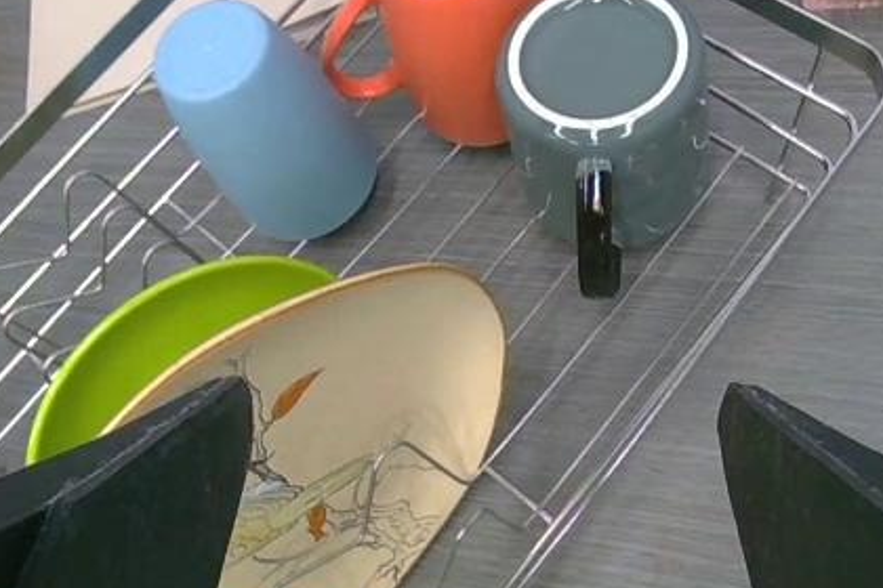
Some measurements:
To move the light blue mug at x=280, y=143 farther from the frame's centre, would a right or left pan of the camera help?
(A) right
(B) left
(A)
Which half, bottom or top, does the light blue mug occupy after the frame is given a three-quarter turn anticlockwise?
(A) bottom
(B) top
(B)
